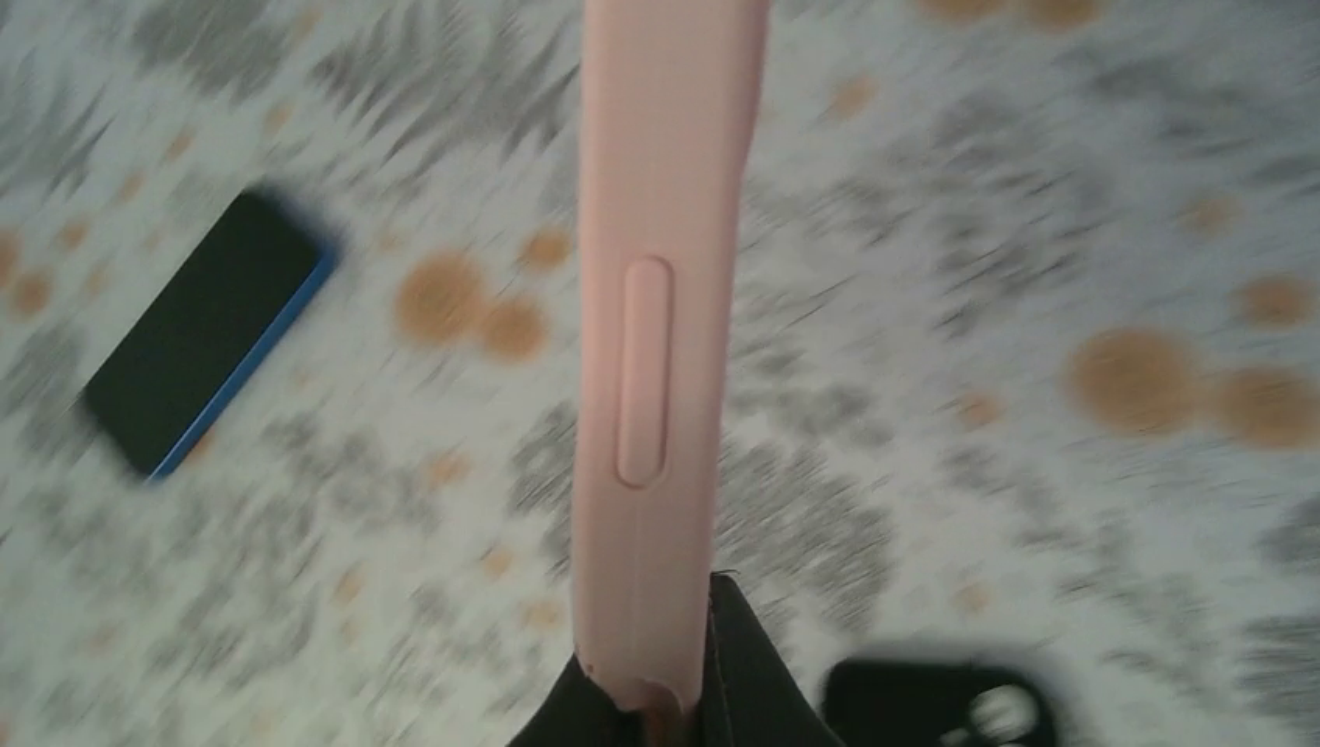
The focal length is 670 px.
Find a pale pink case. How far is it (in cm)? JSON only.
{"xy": [671, 50], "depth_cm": 5.2}
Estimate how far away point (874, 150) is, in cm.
27.3
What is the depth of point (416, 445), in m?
0.292
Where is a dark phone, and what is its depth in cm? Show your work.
Position in the image: (245, 284)
Opposite edges: (117, 444), (298, 217)
Span in pixels = √((298 - 117)² + (444 - 217)²) = 290 px
True span ≈ 14.2 cm
Depth = focal length · true span / span in pixels = 670 · 14.2 / 290 = 32.8 cm
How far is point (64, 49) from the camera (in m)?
0.404
